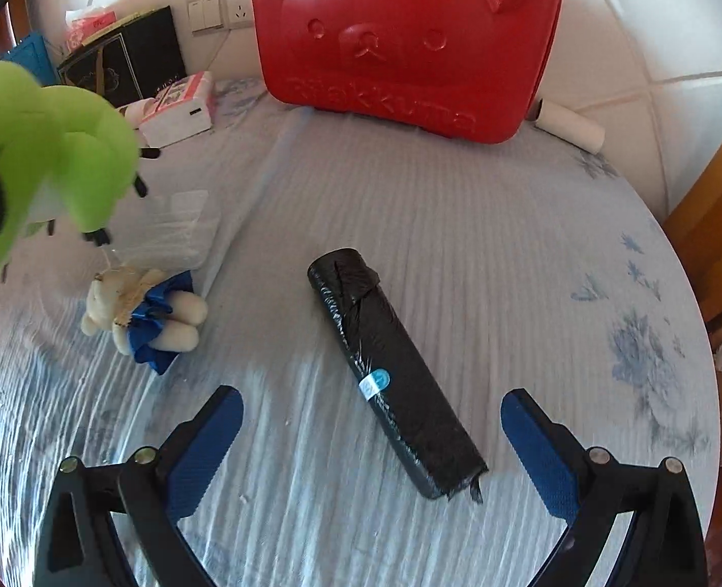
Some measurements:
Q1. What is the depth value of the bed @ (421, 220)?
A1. 23.6 cm.

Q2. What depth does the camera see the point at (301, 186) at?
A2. 25.5 cm.

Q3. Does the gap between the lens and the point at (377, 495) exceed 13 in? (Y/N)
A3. N.

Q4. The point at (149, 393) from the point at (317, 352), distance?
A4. 12.1 cm.

